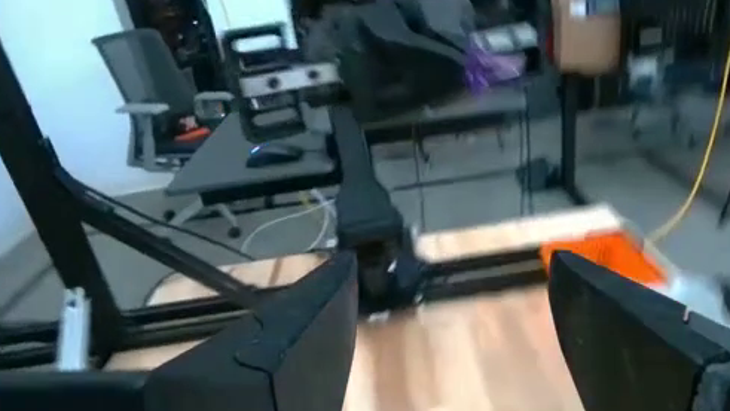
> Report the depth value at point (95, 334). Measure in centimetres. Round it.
67 cm
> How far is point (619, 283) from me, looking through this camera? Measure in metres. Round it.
0.08 m
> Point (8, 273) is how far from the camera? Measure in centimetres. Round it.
290 cm
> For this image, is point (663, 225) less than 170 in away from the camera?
yep
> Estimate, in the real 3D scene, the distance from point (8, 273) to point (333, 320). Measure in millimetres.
3456 mm
